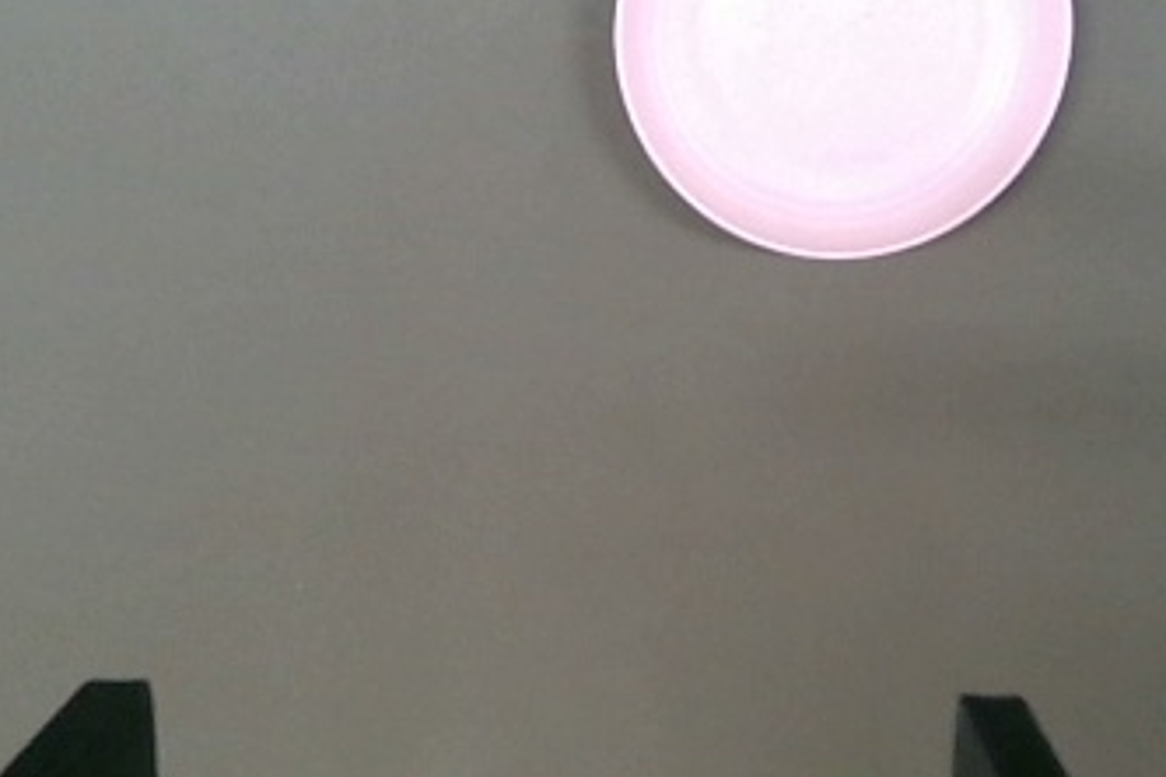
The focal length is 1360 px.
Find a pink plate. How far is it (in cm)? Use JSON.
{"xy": [845, 15], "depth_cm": 60.6}
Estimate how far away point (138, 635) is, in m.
0.69
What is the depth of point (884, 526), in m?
0.66
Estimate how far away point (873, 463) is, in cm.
65.6
